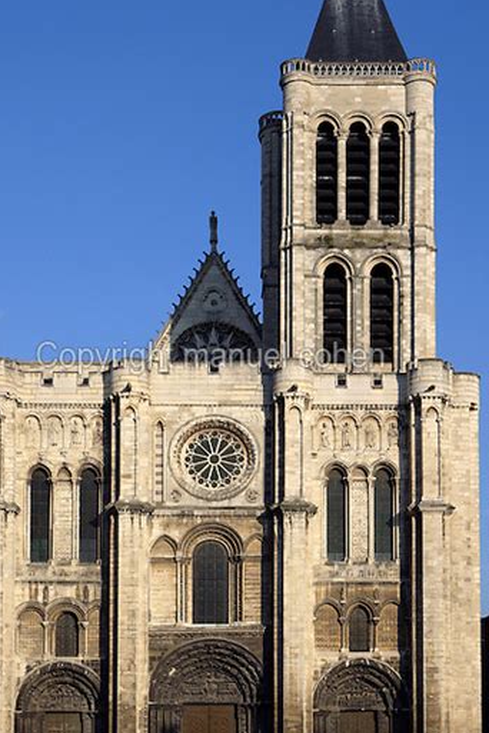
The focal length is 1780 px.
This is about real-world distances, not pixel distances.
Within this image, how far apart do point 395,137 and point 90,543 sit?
19.0 metres

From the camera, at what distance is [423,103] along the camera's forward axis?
66.1 metres

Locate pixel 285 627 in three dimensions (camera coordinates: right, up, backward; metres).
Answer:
(1.35, -8.66, -59.17)

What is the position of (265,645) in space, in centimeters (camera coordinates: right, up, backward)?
(70, -940, -6023)

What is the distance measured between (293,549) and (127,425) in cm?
700

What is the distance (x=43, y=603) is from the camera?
60.2m

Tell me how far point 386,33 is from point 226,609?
23206mm

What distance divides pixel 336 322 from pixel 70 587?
13951 mm

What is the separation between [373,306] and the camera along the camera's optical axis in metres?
65.3

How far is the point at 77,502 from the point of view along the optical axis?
61.0m

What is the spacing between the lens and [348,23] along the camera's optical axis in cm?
6884

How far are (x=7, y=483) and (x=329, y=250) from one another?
14.7 metres

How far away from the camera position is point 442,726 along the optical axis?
5907 centimetres

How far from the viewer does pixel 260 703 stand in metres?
60.0

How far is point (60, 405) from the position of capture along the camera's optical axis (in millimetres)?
61522

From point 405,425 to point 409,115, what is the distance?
12163mm

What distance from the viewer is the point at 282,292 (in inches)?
2563

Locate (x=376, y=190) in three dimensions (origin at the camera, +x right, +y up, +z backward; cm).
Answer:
(485, 645, -6551)
